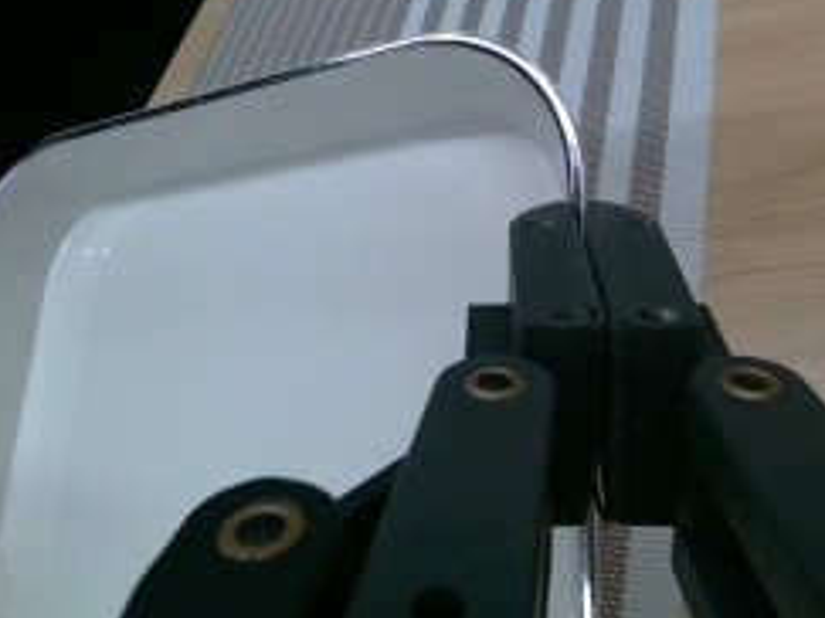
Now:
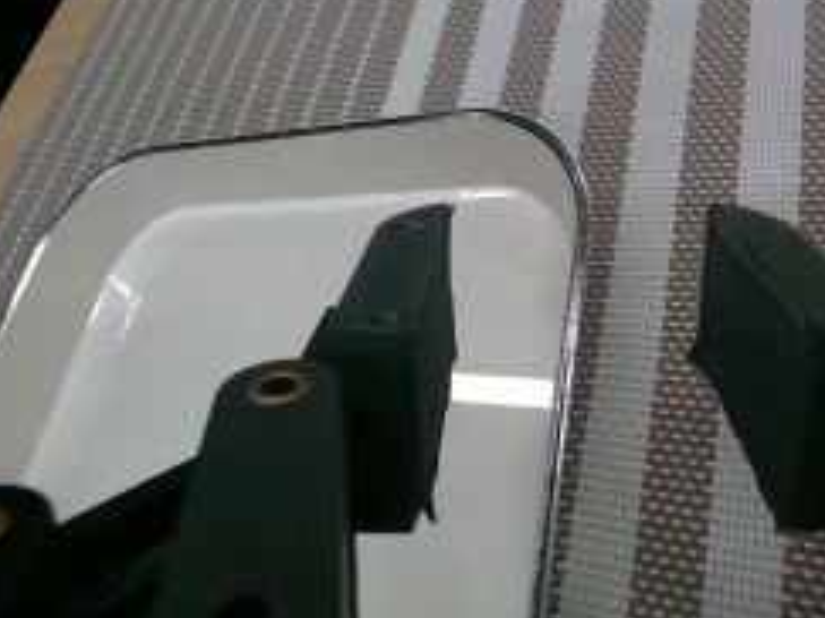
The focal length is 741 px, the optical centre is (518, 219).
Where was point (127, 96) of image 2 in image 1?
[241, 72]
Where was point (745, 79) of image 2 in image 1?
[570, 16]
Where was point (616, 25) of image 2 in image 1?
[514, 0]
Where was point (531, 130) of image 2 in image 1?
[464, 43]
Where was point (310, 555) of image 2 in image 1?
on the gripper
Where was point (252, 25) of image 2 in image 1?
[317, 25]
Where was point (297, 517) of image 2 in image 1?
on the gripper
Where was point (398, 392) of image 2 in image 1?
on the gripper
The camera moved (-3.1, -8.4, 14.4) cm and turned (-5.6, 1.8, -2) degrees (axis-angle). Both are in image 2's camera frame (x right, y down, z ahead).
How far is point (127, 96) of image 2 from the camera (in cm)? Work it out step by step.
Match in image 1: (241, 72)
Lens distortion: small
Corrected for the turn = (241, 72) rotated by (5.6, -1.8, 2) degrees = (213, -18)
Parallax in y = -18 - 96 = -114 px
Pixels from centre = -18 - 219 = -237 px
Depth = (focal length × move down - pixels from centre × move ahead) / parallax = (741 × (-8.4) - (-237) × 14.4) / (-114) = (-6224.4 - (-3412.8)) / (-114) = -2811.6 / (-114) = 24.7 cm
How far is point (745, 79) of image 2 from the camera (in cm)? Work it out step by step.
Match in image 1: (570, 16)
Lens distortion: small
Corrected for the turn = (570, 16) rotated by (5.6, -1.8, 2) degrees = (556, -62)
Parallax in x = 556 - 745 = -189 px
Pixels from centre = 556 - 518 = 38 px
Depth = (focal length × move right - pixels from centre × move ahead) / parallax = (741 × (-3.1) - 38 × 14.4) / (-189) = (-2297.1 - 547.2) / (-189) = -2844.3 / (-189) = 15.0 cm
